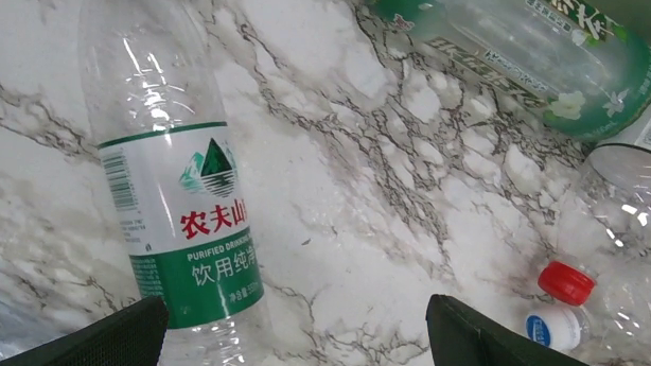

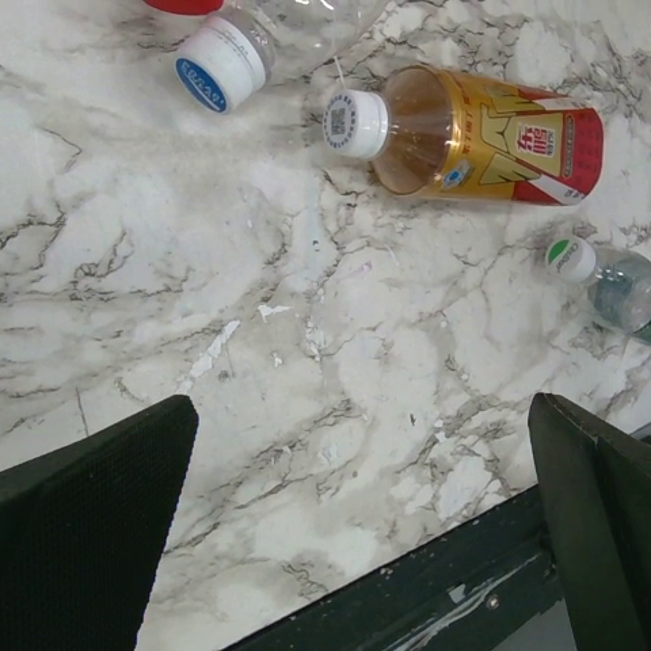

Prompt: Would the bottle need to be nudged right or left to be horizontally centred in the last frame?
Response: left

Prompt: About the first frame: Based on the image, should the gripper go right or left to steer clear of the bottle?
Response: right

